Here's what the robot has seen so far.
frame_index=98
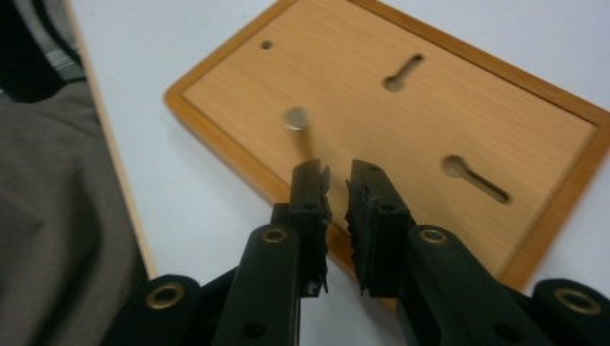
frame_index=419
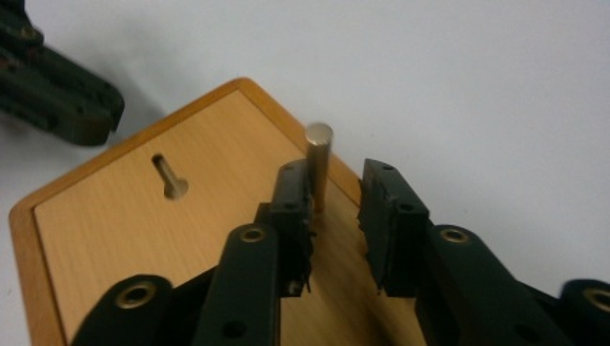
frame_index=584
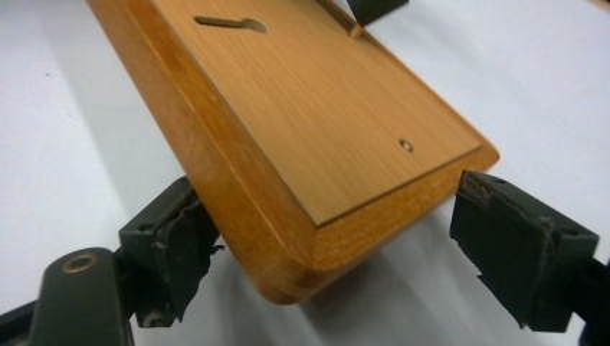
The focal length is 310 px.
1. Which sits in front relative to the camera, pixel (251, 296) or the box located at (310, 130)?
Closer: the box located at (310, 130)
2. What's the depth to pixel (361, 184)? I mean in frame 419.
Close to 11.1 centimetres.
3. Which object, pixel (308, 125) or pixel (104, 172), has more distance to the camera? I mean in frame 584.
My answer is pixel (104, 172).
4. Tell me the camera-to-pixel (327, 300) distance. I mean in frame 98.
12.7 centimetres or so.
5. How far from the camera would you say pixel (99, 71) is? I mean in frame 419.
Approximately 21.7 centimetres.
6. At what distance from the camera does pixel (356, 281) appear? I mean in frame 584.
About 11.4 centimetres from the camera.
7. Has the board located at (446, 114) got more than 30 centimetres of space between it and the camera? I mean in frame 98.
No
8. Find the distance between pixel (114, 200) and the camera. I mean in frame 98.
20.5 centimetres, roughly.
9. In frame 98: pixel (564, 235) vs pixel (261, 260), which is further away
Pixel (564, 235) is deeper.
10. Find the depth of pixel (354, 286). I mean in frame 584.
Pixel (354, 286) sits about 11.3 centimetres away.
